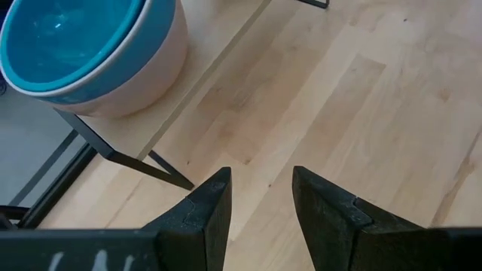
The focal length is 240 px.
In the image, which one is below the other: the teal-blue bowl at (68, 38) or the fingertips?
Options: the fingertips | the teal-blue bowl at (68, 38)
the fingertips

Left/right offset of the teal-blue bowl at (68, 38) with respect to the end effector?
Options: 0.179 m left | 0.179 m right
0.179 m left

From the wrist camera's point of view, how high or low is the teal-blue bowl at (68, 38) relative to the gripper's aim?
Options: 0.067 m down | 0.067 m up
0.067 m up

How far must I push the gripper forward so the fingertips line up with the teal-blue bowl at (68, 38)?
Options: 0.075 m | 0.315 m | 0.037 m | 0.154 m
0.154 m

